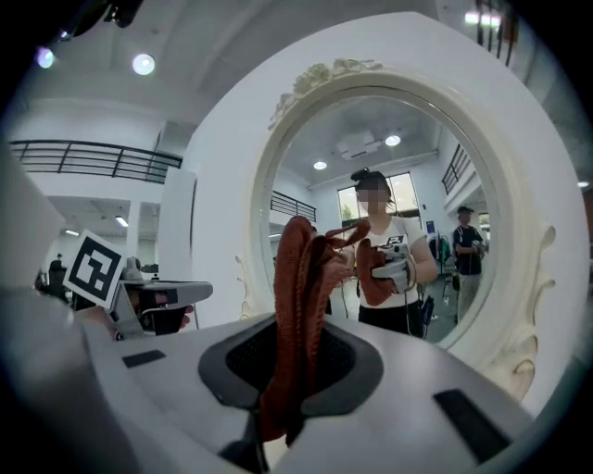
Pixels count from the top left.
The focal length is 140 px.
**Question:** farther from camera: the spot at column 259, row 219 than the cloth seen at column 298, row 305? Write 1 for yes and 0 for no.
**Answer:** 1

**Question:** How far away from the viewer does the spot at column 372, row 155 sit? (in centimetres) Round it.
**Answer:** 490

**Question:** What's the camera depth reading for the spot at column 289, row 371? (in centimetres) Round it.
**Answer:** 8

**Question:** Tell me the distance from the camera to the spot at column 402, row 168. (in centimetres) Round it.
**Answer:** 475

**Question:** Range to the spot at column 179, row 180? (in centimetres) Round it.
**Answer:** 88

